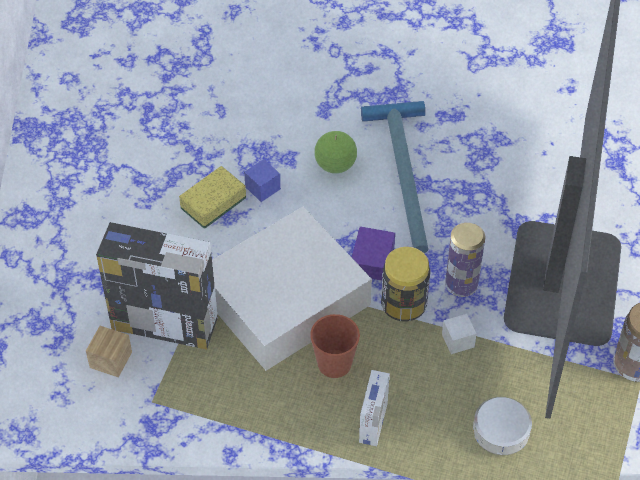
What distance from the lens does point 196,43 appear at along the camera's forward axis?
2.70 metres

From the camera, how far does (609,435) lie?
7.260 feet

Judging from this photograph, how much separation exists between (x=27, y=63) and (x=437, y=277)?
0.86 meters

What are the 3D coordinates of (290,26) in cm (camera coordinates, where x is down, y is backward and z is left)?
(-39.3, -272.2, 5.4)

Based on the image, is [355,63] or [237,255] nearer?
[237,255]

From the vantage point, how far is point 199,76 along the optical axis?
264.8cm

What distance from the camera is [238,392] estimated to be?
7.406ft

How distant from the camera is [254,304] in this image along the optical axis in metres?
2.27

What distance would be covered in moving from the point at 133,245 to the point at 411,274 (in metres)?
0.42

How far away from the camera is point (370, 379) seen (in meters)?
2.17

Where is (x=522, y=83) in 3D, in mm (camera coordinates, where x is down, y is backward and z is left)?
(-279, -2638, -361)

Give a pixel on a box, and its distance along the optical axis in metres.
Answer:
(374,408), 2.139 metres

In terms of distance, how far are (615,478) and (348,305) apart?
1.576ft

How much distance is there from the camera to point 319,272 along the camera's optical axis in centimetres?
230.2

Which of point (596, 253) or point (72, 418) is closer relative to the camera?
point (72, 418)

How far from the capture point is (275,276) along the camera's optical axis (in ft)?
7.54

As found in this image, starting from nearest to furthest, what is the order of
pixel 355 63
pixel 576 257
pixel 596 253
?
pixel 576 257
pixel 596 253
pixel 355 63

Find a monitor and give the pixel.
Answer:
(570, 246)

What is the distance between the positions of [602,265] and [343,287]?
0.43 m
